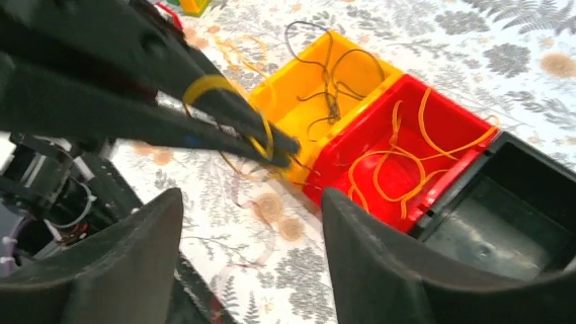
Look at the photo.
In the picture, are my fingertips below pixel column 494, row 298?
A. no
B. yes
A
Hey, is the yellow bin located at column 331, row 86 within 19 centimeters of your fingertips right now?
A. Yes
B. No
B
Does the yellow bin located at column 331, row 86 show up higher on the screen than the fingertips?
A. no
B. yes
B
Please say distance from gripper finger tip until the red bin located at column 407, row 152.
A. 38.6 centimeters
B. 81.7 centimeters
A
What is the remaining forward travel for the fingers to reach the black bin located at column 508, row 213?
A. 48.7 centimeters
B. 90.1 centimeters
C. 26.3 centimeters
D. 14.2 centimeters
D
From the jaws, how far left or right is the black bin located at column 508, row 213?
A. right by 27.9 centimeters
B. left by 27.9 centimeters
A
